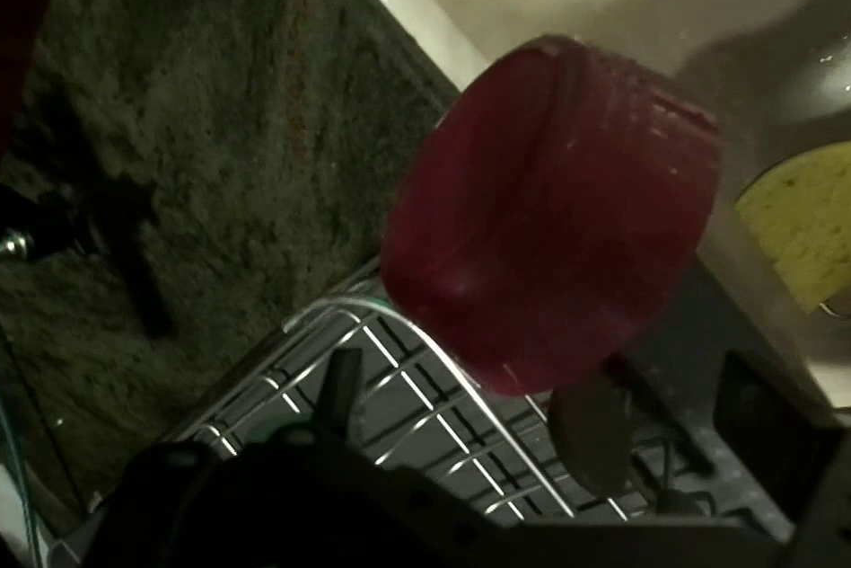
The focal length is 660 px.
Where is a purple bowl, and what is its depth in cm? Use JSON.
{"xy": [553, 215], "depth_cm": 16.5}
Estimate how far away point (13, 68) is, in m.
1.096
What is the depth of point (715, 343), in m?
0.290
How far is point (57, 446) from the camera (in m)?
0.716
